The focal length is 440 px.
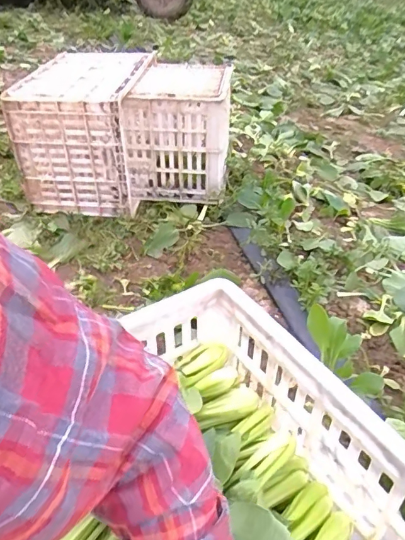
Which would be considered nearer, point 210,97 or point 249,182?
point 210,97

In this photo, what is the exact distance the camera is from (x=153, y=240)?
113.7cm

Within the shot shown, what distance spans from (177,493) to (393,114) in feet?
7.21

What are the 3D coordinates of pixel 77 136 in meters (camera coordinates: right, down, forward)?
(-0.327, -0.351, 1.148)

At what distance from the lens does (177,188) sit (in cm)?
126.3

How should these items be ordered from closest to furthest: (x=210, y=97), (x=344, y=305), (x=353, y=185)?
(x=344, y=305) < (x=210, y=97) < (x=353, y=185)

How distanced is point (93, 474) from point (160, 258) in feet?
2.78

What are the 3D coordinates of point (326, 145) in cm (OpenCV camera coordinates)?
(49.9, -50.4, 178.2)

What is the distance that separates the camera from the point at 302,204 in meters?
1.30

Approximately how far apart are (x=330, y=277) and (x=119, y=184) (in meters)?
0.60

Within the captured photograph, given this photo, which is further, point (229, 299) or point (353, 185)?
point (353, 185)

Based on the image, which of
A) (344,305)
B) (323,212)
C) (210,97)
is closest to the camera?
(344,305)

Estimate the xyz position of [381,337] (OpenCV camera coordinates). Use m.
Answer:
(0.366, 0.138, 0.916)

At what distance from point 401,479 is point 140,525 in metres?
0.24

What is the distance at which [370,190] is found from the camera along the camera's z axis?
57.44 inches

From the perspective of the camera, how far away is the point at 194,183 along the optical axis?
1247 mm

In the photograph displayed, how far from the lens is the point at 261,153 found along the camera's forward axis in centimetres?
160.4

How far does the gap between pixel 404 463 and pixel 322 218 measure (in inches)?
36.61

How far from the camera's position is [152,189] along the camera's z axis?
4.233 feet

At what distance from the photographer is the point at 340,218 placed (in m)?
1.24

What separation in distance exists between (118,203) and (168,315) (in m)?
0.74

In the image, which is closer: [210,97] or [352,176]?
[210,97]

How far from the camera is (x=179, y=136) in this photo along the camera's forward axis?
47.13 inches
